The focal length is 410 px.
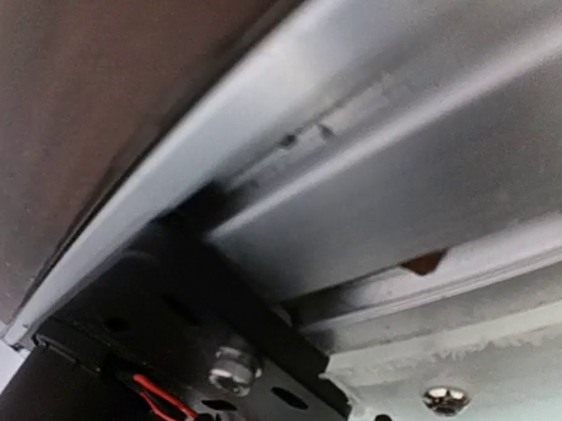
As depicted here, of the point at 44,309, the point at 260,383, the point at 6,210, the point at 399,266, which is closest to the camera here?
the point at 399,266

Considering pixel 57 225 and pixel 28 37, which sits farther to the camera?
pixel 57 225

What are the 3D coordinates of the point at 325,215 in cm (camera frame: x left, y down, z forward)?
(-0.7, 0.1, 6.5)

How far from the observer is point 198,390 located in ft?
0.396

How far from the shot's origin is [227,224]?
0.248 ft

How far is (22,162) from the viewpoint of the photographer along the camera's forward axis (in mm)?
95

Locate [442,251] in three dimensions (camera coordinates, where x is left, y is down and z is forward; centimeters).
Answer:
(-2.6, 0.6, 6.3)

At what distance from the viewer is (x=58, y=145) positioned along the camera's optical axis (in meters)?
0.083

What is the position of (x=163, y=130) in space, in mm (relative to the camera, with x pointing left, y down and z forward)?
(20, -14, 69)

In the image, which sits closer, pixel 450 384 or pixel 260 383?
pixel 450 384

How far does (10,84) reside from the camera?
0.251ft

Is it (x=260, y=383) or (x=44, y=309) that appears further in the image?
(x=44, y=309)

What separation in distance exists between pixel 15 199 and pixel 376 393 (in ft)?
0.384

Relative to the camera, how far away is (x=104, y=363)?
121 millimetres

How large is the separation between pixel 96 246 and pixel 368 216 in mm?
73

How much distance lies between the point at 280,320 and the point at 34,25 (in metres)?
0.080

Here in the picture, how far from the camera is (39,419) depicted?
0.103m

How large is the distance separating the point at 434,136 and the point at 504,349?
0.143 ft

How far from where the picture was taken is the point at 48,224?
11.1cm

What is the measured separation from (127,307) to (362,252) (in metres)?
0.060

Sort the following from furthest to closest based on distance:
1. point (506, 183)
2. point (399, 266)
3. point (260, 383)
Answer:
point (260, 383), point (399, 266), point (506, 183)

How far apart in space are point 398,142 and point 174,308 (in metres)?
0.063

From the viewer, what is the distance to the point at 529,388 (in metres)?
0.070
